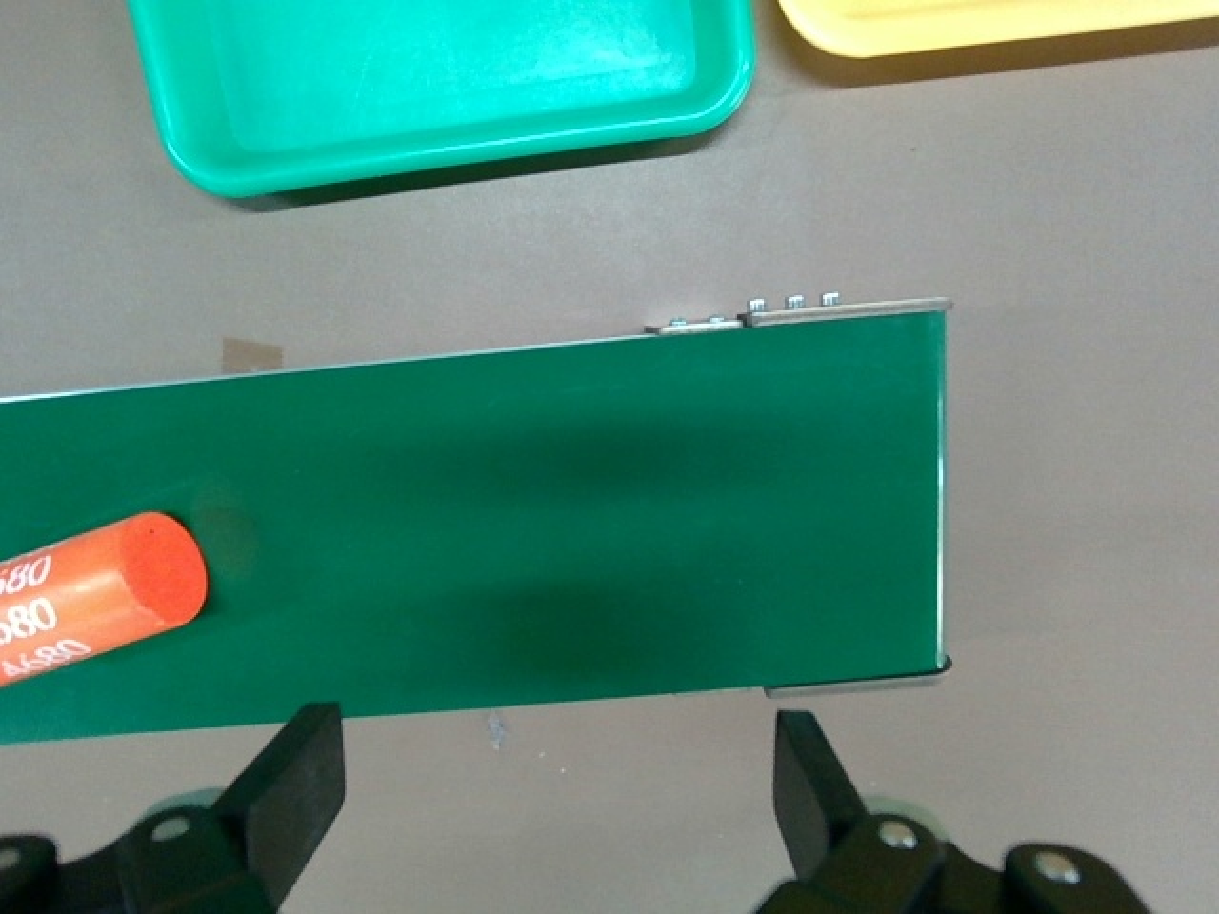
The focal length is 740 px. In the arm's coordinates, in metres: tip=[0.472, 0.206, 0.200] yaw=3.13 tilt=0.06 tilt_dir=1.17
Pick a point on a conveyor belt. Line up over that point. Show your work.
Conveyor belt: at (570, 534)
Going straight down, the gripper lands at: (591, 551)
Error right in the image ≈ -0.008 m
Error up in the image ≈ 0.007 m
Image right, in the arm's axes = (cos(yaw), sin(yaw)) = (cos(3.13), sin(3.13)) = (-1.000, 0.012)
Image up, in the arm's axes = (-sin(yaw), cos(yaw)) = (-0.012, -1.000)
Move = error right × image right + error up × image up = -0.008 × (-1.000, 0.012) + 0.007 × (-0.012, -1.000) = (0.008, -0.007) m
Target = tip + move = (0.472, 0.206) + (0.008, -0.007) = (0.480, 0.199) m
Distance to move = √(0.008² + (-0.007)²) = 0.011 m
Lined up to begin with (within 0.02 m)? 0.011 < 0.02, so yes
